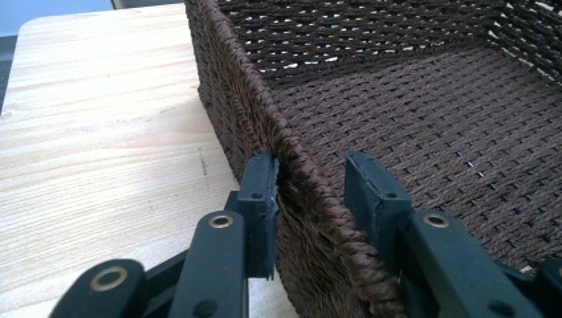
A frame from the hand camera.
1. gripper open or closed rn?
partly open, around the rim
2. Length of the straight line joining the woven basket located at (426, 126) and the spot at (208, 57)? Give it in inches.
Around 7.4 inches, point to point.
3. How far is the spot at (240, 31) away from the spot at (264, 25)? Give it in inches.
I'd say 0.9 inches.
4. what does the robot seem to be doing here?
It seems to be grasping a woven basket by its rim, maybe to move or lift it.
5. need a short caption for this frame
Dark gripper fingers on either side of a brown woven basket's rim on a light wooden surface.
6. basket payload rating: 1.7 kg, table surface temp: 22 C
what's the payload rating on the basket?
The basket's payload rating is 1.7 kg.
